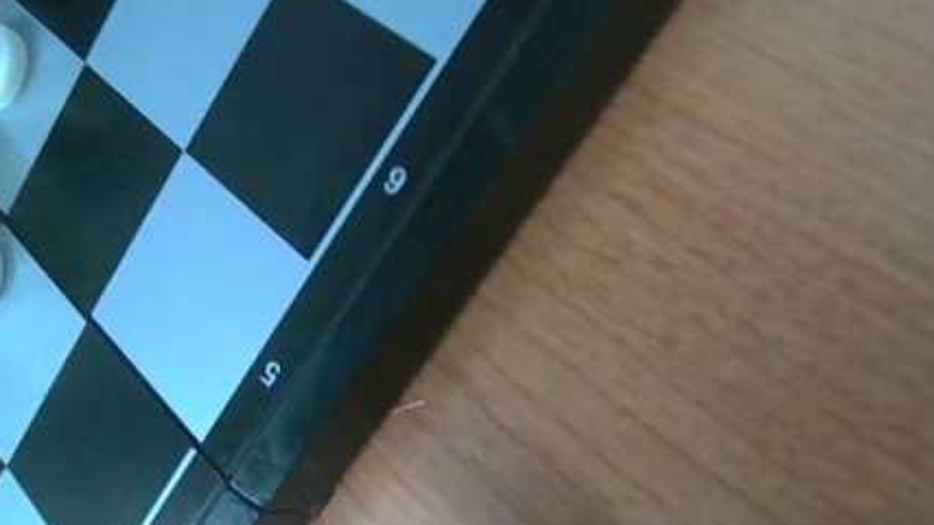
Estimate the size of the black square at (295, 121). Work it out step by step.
True size ≈ 3.0 cm
Edges: (246, 201), (362, 16)
Size in pixels = √((362 - 246)² + (201 - 16)²) = 218 px
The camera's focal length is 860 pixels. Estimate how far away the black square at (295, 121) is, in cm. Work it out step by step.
Distance = focal length · true size / size in pixels = 860 · 3.0 / 218 = 11.8 cm
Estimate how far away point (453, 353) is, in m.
0.123
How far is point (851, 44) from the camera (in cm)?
9.8
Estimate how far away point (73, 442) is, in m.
0.142
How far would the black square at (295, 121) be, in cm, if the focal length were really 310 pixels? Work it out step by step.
Distance = focal length · true size / size in pixels = 310 · 3.0 / 218 = 4.3 cm
